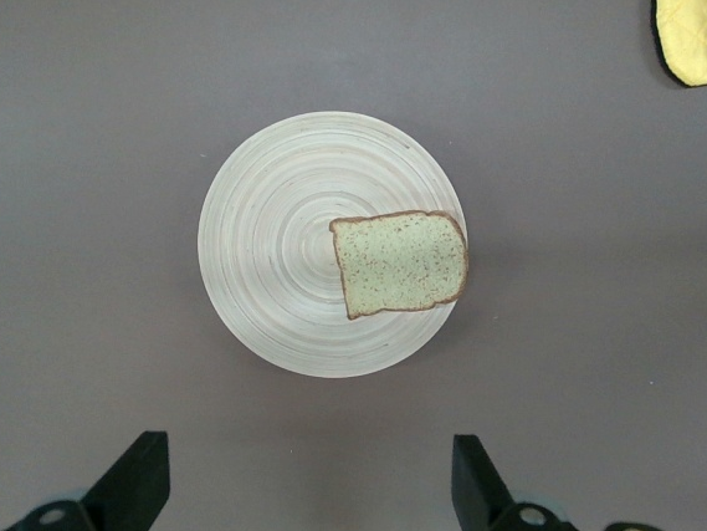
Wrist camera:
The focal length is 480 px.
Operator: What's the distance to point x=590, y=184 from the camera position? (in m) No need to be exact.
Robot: 0.54 m
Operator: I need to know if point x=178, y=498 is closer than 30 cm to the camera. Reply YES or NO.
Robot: NO
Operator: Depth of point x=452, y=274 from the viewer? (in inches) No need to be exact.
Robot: 20 in
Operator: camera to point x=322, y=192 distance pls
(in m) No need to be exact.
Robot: 0.54 m
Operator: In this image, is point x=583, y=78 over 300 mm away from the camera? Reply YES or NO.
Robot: YES
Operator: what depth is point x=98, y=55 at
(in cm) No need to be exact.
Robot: 53 cm
